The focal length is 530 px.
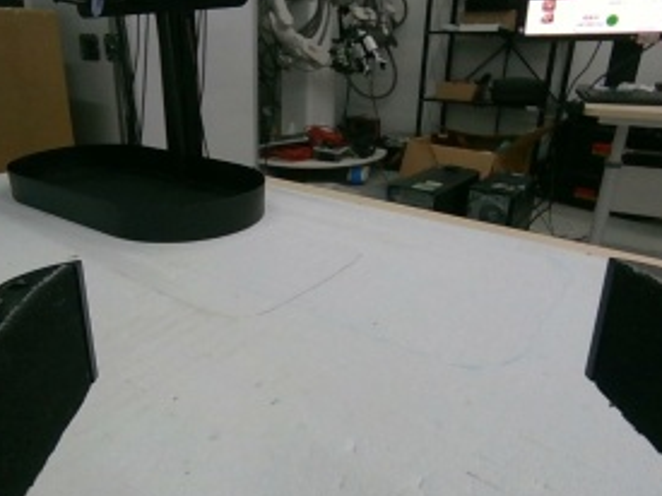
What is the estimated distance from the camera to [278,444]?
206 mm

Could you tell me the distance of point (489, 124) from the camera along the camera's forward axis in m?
3.11

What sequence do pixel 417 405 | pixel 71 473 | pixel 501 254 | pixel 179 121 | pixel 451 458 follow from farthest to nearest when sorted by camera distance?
pixel 179 121, pixel 501 254, pixel 417 405, pixel 451 458, pixel 71 473

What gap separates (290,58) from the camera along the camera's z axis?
9.122 feet

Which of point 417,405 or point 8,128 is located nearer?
point 417,405

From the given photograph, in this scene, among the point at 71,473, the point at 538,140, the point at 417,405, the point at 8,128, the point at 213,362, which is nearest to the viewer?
the point at 71,473

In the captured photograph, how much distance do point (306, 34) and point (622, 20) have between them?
5.401 feet

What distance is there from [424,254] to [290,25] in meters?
2.52

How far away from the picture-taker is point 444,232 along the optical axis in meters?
0.44

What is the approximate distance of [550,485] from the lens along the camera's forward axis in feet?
0.64

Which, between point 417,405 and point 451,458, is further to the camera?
point 417,405

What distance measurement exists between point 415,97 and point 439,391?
127.56 inches

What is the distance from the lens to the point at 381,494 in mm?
186

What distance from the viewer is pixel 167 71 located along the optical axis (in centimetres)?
51.7

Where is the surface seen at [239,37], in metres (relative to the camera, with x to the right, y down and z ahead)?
(-0.395, -0.903, 2.233)

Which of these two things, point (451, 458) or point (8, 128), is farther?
point (8, 128)

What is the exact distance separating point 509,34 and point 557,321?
2887 millimetres

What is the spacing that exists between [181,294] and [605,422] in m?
0.23

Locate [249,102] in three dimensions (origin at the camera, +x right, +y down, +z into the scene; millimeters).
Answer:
(-377, -664, 2379)

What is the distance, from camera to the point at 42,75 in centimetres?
162.6

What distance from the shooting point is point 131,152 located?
60.5 cm

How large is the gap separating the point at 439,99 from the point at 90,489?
3089 millimetres

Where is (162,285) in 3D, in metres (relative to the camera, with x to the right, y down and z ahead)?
(-0.110, 0.024, 0.332)
